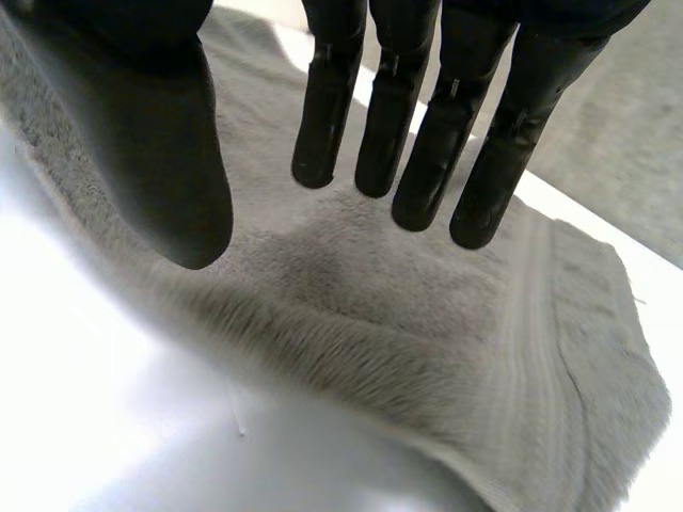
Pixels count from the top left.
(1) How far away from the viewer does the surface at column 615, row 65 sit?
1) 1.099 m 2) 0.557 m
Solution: 2) 0.557 m
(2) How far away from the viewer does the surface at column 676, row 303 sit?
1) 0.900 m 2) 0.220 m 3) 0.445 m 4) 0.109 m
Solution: 3) 0.445 m
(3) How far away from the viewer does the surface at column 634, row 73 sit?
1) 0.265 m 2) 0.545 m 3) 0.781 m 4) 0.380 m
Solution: 2) 0.545 m
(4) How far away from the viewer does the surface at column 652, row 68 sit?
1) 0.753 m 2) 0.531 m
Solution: 2) 0.531 m
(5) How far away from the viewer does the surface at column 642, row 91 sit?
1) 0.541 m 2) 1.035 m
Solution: 1) 0.541 m
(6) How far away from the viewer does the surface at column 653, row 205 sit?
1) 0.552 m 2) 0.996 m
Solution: 1) 0.552 m
